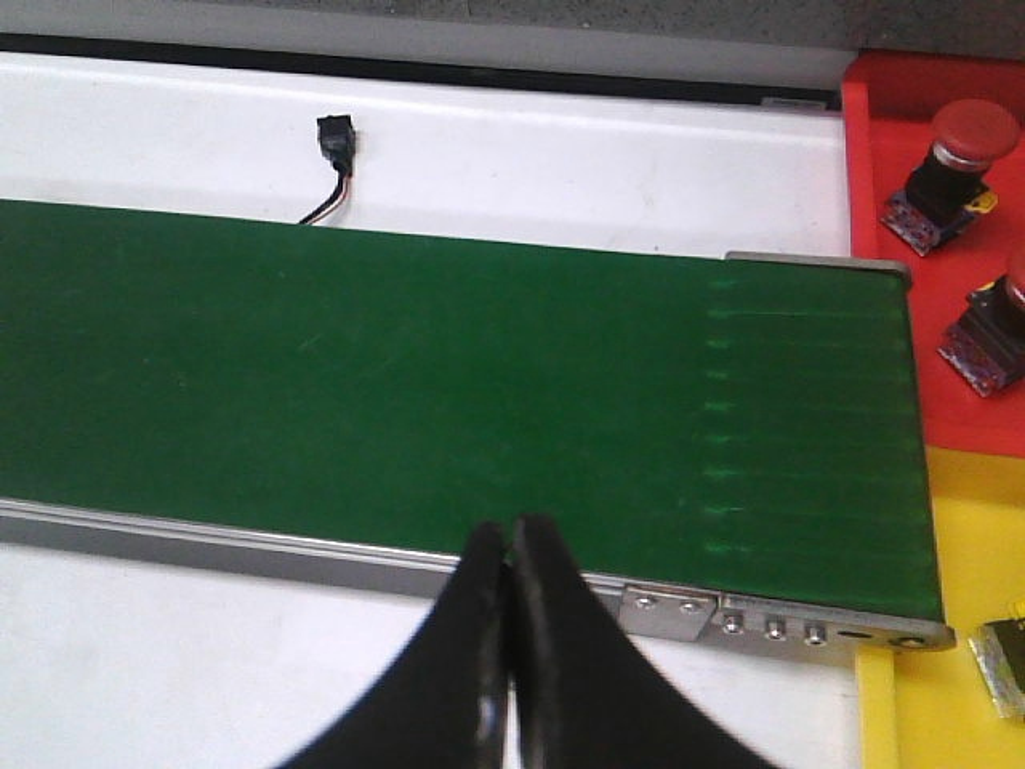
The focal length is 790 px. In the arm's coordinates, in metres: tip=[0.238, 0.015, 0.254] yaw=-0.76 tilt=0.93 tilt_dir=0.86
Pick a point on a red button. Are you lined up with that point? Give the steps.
Red button: pixel (977, 128)
Where the gripper would land if it went straight down: (564, 744)
Gap right in the image ≈ 0.202 m
Gap up in the image ≈ 0.252 m
Image right, in the arm's axes = (cos(yaw), sin(yaw)) = (cos(-0.76), sin(-0.76)) = (0.725, -0.689)
Image up, in the arm's axes = (-sin(yaw), cos(yaw)) = (0.689, 0.725)
Move = gap right · image right + gap up · image up = 0.202 · (0.725, -0.689) + 0.252 · (0.689, 0.725) = (0.320, 0.044) m
New position = tip + move = (0.238, 0.015) + (0.320, 0.044) = (0.558, 0.059) m
Distance to move = √(0.320² + 0.044²) = 0.323 m
Lined up (within 0.02 m)? 0.323 ≥ 0.02, so no
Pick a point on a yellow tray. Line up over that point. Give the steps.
Yellow tray: pixel (931, 716)
Where the gripper would land if it went straight down: (564, 744)
Gap right in the image ≈ 0.145 m
Gap up in the image ≈ 0.016 m
Image right, in the arm's axes = (cos(yaw), sin(yaw)) = (cos(-0.76), sin(-0.76)) = (0.725, -0.689)
Image up, in the arm's axes = (-sin(yaw), cos(yaw)) = (0.689, 0.725)
Move = gap right · image right + gap up · image up = 0.145 · (0.725, -0.689) + 0.016 · (0.689, 0.725) = (0.116, -0.088) m
New position = tip + move = (0.238, 0.015) + (0.116, -0.088) = (0.354, -0.073) m
Distance to move = √(0.116² + (-0.088)²) = 0.146 m
Lined up to begin with (within 0.02 m)? 0.146 ≥ 0.02, so no
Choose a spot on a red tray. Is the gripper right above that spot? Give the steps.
Red tray: pixel (894, 92)
Where the gripper would land if it went straight down: (564, 744)
Gap right in the image ≈ 0.203 m
Gap up in the image ≈ 0.341 m
Image right, in the arm's axes = (cos(yaw), sin(yaw)) = (cos(-0.76), sin(-0.76)) = (0.725, -0.689)
Image up, in the arm's axes = (-sin(yaw), cos(yaw)) = (0.689, 0.725)
Move = gap right · image right + gap up · image up = 0.203 · (0.725, -0.689) + 0.341 · (0.689, 0.725) = (0.382, 0.107) m
New position = tip + move = (0.238, 0.015) + (0.382, 0.107) = (0.620, 0.122) m
Distance to move = √(0.382² + 0.107²) = 0.397 m
Lined up (within 0.02 m)? 0.397 ≥ 0.02, so no
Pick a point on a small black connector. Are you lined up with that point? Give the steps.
Small black connector: pixel (337, 135)
Where the gripper would land if it went straight down: (564, 744)
Gap right in the image ≈ -0.122 m
Gap up in the image ≈ 0.341 m
Image right, in the arm's axes = (cos(yaw), sin(yaw)) = (cos(-0.76), sin(-0.76)) = (0.725, -0.689)
Image up, in the arm's axes = (-sin(yaw), cos(yaw)) = (0.689, 0.725)
Move = gap right · image right + gap up · image up = -0.122 · (0.725, -0.689) + 0.341 · (0.689, 0.725) = (0.146, 0.331) m
New position = tip + move = (0.238, 0.015) + (0.146, 0.331) = (0.384, 0.346) m
Distance to move = √(0.146² + 0.331²) = 0.362 m
Lined up (within 0.02 m)? 0.362 ≥ 0.02, so no
